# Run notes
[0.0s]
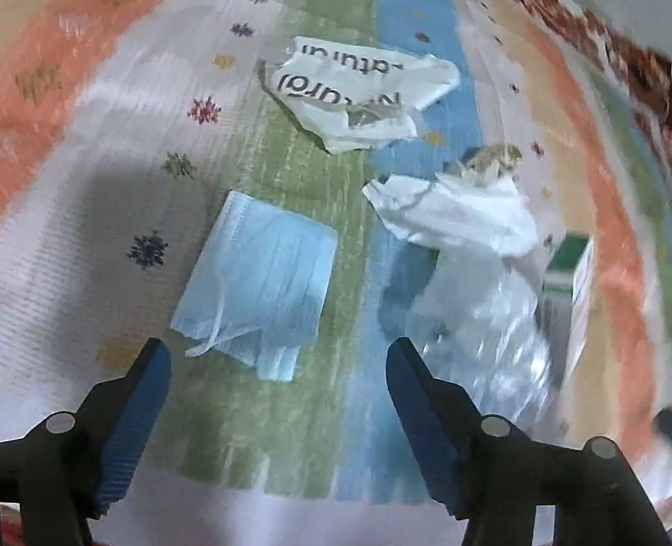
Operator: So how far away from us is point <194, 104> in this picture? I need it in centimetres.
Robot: 25.3 centimetres.
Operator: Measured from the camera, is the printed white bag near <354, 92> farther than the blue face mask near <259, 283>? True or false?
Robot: True.
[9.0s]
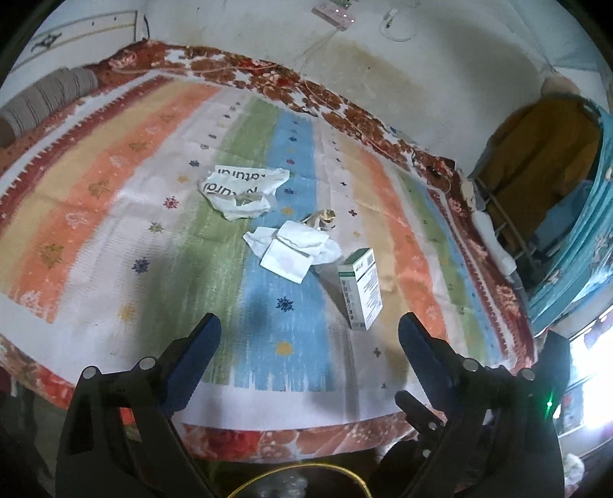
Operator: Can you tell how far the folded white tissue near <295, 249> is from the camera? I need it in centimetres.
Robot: 32.0 centimetres.
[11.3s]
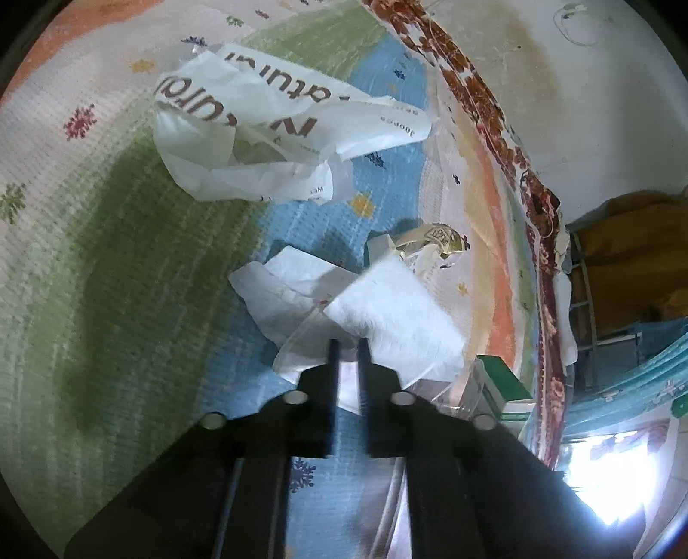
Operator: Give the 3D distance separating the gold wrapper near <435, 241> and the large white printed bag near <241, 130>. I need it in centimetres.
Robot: 14.4 centimetres.
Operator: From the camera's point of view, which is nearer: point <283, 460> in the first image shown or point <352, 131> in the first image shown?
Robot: Point <283, 460> in the first image shown.
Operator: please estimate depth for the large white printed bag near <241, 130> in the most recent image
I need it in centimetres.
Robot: 7.9 centimetres.
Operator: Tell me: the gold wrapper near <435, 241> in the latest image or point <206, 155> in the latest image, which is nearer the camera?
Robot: Point <206, 155> in the latest image.
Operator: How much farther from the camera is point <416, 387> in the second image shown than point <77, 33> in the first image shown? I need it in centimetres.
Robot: 6.7 centimetres.
